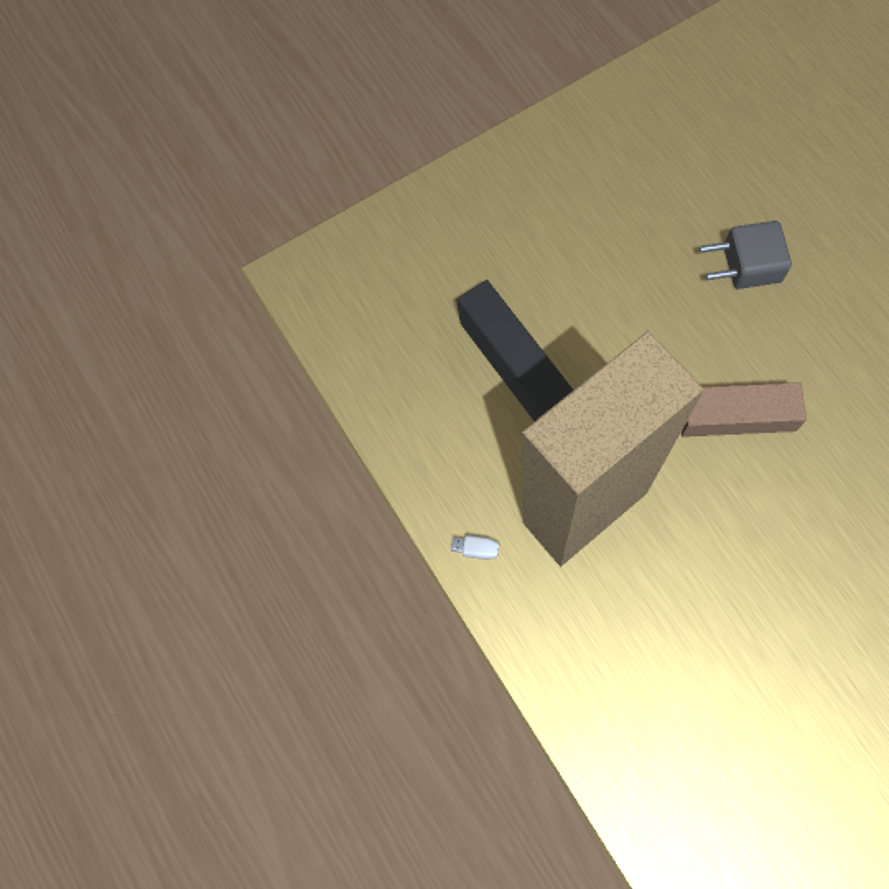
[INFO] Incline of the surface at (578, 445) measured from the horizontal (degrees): 0°
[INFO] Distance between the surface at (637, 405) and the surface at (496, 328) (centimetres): 17.9 cm
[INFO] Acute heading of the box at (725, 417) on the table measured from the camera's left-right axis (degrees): 1°
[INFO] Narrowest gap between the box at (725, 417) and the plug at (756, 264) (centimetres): 7.0 cm
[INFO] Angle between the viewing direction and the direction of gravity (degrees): 18°
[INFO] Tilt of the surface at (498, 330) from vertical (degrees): 90°
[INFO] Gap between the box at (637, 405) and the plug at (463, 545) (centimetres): 1.8 cm
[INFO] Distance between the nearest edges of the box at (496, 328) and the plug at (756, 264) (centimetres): 11.5 cm
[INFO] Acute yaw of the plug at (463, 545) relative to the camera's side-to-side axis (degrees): 10°
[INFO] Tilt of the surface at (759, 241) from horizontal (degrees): 0°
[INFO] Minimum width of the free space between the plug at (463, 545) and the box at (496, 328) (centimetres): 6.3 cm
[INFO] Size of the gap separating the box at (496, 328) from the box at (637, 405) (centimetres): 1.3 cm
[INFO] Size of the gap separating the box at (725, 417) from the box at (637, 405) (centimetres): 3.9 cm
